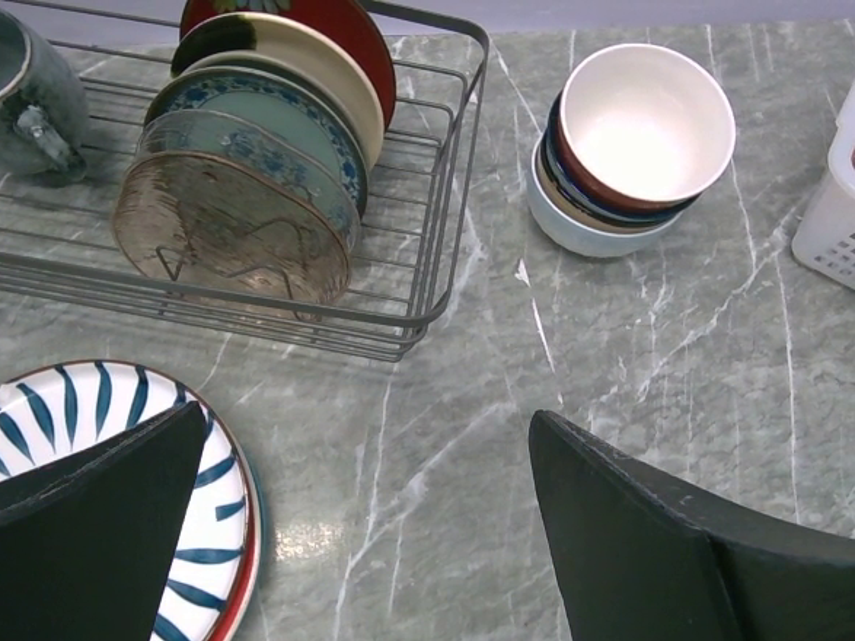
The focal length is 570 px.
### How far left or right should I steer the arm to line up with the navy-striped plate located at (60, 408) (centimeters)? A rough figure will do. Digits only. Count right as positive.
-20

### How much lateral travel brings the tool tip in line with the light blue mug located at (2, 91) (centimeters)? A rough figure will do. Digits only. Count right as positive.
-25

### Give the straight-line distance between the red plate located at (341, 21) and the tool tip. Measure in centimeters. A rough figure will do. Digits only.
31

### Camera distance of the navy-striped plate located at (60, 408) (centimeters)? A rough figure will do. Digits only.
35

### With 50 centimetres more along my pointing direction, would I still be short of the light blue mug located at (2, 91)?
no

